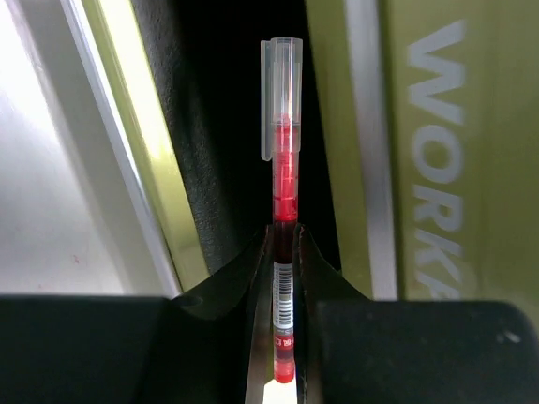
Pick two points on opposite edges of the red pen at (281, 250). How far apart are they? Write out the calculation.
Real size ≈ 14.3 cm
Endpoints: (281, 37), (281, 381)
Apparent size = 381 − 37 = 344 px
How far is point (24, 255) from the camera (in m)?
0.187
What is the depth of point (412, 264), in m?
0.132
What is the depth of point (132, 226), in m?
0.216
